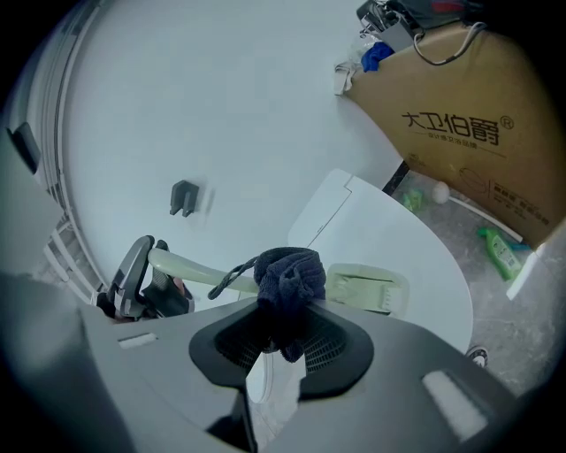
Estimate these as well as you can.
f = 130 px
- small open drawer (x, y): Not in this picture.
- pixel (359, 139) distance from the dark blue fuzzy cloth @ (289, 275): 75 cm.
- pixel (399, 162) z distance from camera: 60 cm.
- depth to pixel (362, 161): 60 cm.
